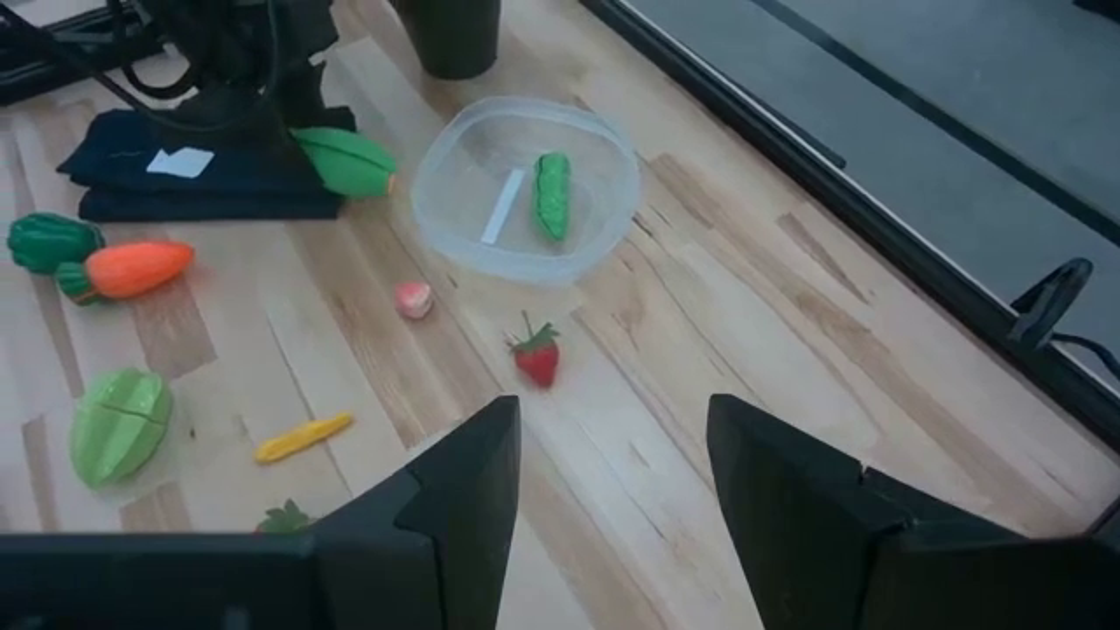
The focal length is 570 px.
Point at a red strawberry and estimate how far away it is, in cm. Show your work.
Pixel: (534, 350)
Edges: (514, 343), (559, 358)
Size in pixels = sqrt((559 - 514)**2 + (358 - 343)**2) = 47 px
Actual size ~ 3.6 cm
Distance from the camera = focal length * actual size / size in pixels = 570 * 3.6 / 47 = 43.7 cm
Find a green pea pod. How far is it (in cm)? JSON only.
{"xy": [553, 168], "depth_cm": 47.9}
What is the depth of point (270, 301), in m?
0.455
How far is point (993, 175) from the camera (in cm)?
175.5
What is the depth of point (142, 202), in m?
0.497
